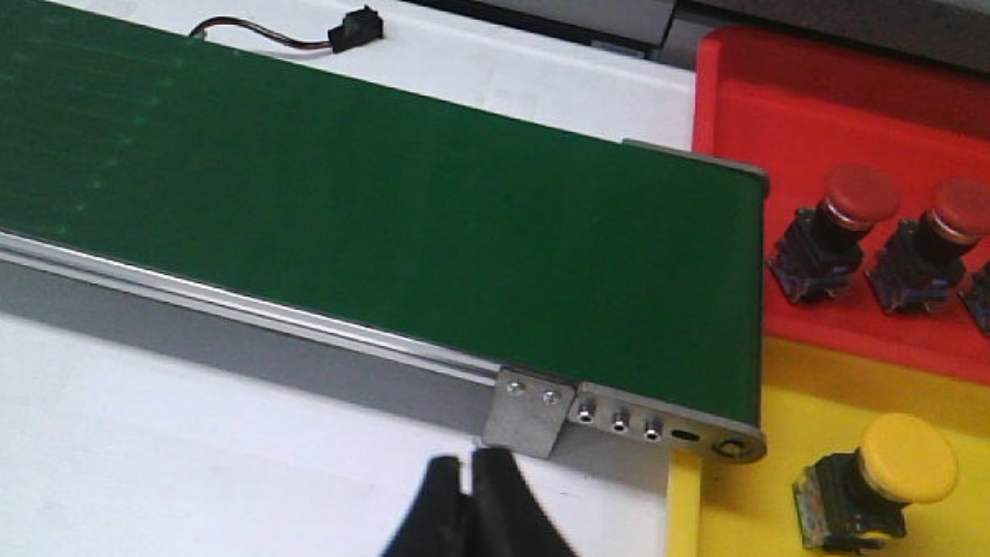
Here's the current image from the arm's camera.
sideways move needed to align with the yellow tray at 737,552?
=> For the yellow tray at 737,552: 12.4 cm to the right.
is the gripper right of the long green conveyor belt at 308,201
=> Yes.
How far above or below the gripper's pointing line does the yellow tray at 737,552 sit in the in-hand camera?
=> 17.2 cm down in the wrist view.
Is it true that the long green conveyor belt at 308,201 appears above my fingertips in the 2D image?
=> Yes.
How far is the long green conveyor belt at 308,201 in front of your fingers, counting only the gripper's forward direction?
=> 27.7 cm more.
